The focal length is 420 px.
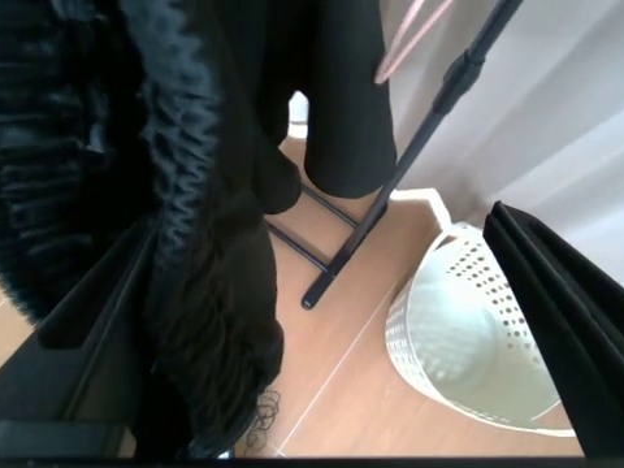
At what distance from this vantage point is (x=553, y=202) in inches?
40.70

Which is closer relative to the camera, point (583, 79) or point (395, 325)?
point (583, 79)

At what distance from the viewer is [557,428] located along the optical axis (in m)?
0.922

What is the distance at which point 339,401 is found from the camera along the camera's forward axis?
119.0cm

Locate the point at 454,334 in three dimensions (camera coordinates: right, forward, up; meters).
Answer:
(0.429, 1.288, -0.305)

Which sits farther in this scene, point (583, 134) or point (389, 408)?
point (389, 408)

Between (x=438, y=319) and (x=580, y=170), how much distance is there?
584mm

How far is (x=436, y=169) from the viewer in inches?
47.59

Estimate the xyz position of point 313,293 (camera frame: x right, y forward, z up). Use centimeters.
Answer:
(0.5, 124.6, -17.4)

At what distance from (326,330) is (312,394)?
18.0 centimetres

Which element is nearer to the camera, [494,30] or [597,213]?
[494,30]

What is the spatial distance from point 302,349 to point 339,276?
24.3cm

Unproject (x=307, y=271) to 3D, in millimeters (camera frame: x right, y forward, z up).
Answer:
(-15, 1280, -112)

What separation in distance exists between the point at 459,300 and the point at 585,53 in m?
0.783

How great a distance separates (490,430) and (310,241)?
764 mm

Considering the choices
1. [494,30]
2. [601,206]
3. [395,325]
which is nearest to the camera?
[494,30]

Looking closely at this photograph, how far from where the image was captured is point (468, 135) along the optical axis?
1031 mm

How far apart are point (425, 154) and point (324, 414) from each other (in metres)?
0.755

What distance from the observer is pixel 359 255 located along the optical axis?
132.1 centimetres

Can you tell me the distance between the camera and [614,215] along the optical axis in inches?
34.97

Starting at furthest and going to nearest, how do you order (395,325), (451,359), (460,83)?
(451,359) → (395,325) → (460,83)

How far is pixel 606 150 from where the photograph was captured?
31.96 inches

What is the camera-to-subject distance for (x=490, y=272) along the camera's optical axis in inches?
45.37
